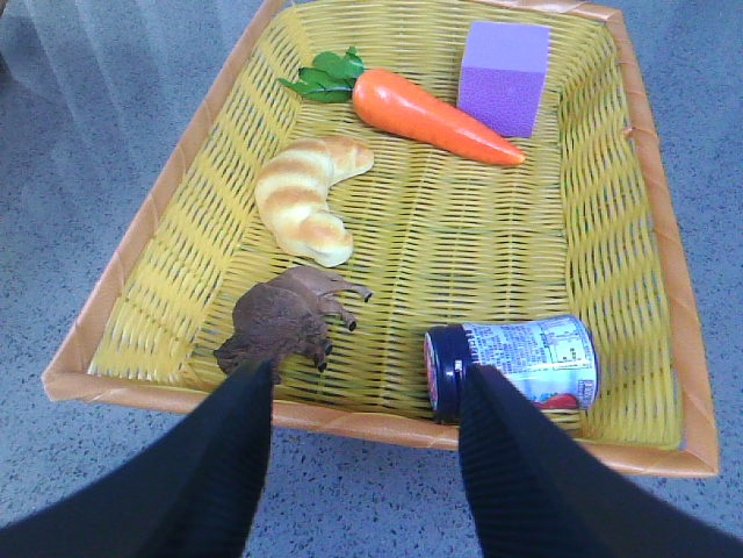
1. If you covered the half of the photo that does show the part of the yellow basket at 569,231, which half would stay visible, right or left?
left
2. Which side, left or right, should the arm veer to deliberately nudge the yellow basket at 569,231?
right
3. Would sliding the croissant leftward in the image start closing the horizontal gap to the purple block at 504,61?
no
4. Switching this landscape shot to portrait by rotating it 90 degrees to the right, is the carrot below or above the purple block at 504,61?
above
